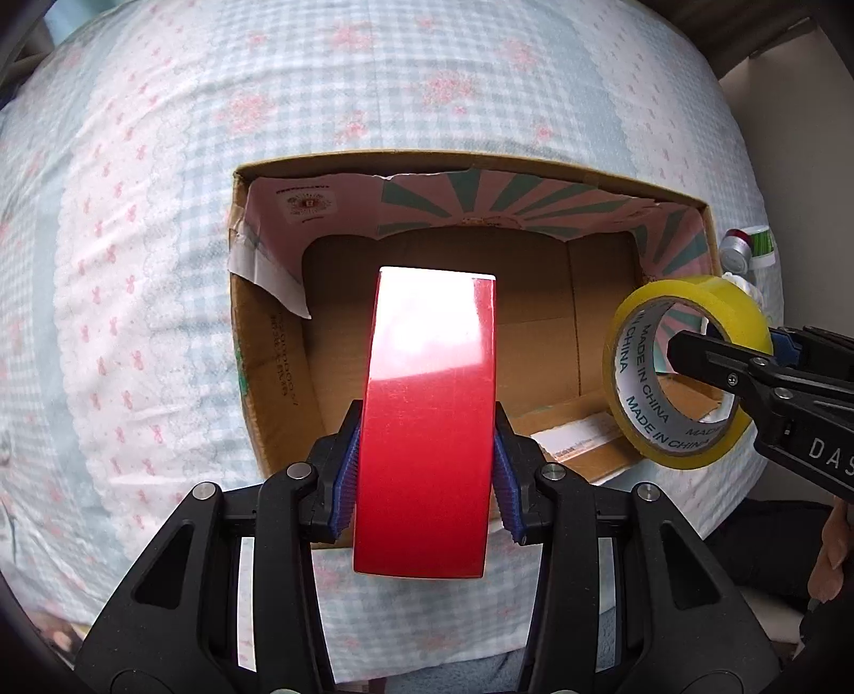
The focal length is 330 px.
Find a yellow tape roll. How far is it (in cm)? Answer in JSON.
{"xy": [668, 437], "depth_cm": 14.4}
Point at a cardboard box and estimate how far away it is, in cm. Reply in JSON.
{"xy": [559, 292], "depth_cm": 25.0}
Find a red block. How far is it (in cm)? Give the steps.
Position in the image: (428, 415)
Opposite edges: (362, 419), (493, 428)
Apparent size = sqrt((493 - 362)^2 + (428 - 419)^2) = 131 px
Actual size: about 3.9 cm
Distance from the camera = focal length * actual size / apparent size = 330 * 3.9 / 131 = 9.8 cm
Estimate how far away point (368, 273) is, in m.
0.216
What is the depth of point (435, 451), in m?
0.092
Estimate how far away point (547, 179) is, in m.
0.153
